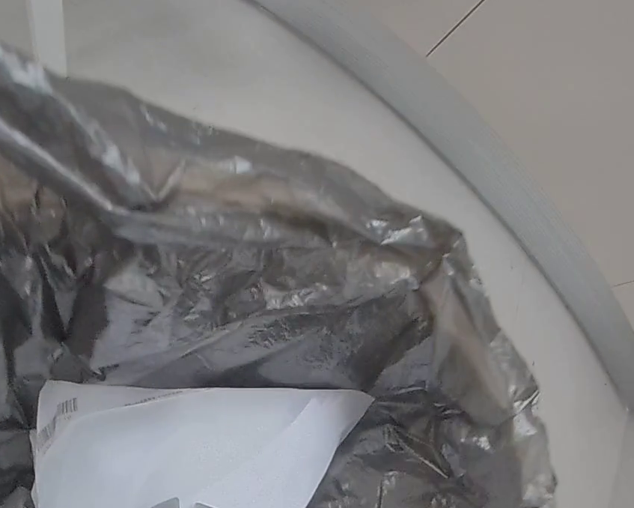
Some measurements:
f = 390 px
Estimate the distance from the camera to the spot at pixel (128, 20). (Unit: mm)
376 millimetres, roughly.
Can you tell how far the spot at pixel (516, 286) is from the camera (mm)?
Looks like 568 millimetres.
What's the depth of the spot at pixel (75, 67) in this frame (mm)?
It's 321 millimetres away.
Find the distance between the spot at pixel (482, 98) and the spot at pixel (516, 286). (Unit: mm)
About 279 millimetres, straight-line.
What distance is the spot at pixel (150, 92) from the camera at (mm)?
Depth: 356 millimetres.
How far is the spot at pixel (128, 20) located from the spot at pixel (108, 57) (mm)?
68 millimetres or so.
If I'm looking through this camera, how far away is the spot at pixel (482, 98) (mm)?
Close to 407 millimetres.
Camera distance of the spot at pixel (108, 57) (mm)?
345 millimetres from the camera.
